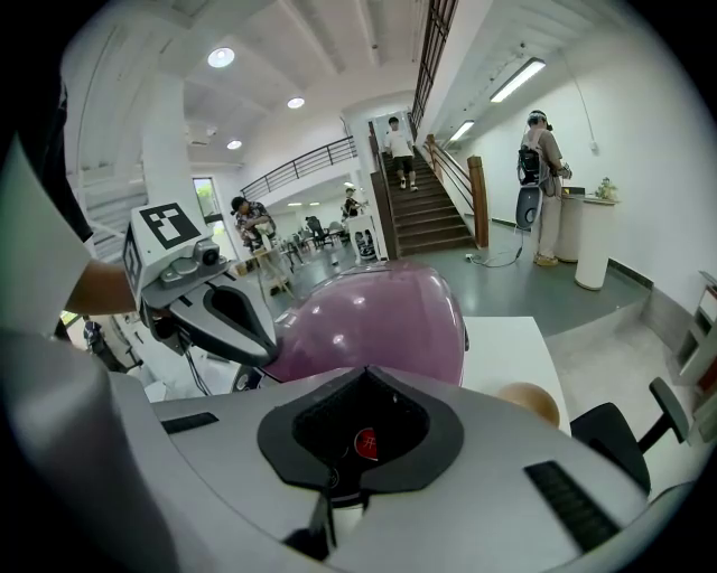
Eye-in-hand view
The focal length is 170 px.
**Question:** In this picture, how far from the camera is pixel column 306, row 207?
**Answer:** 20.1 feet

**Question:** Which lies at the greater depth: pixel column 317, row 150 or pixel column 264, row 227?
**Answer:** pixel column 317, row 150

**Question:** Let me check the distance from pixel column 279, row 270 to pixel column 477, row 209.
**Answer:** 9.7 feet

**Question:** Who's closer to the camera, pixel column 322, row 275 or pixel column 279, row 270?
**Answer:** pixel column 279, row 270

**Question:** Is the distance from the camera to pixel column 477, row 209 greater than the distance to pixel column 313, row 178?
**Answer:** no

